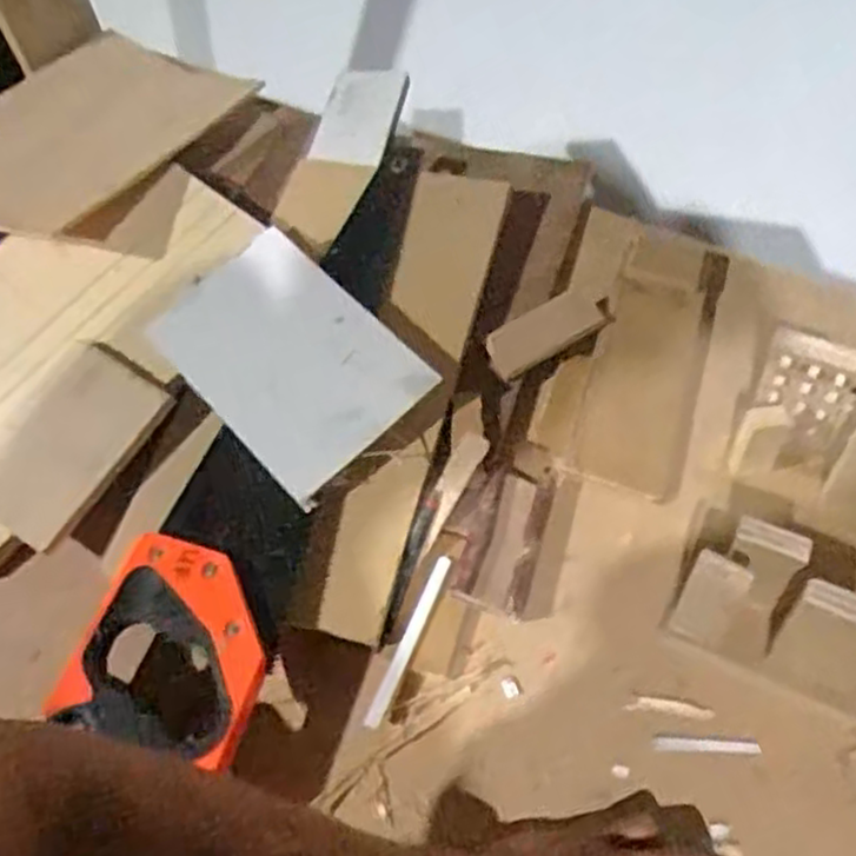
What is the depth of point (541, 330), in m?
0.635
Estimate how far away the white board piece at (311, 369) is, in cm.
60.0
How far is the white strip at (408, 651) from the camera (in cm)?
53.3
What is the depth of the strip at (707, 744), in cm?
50.0
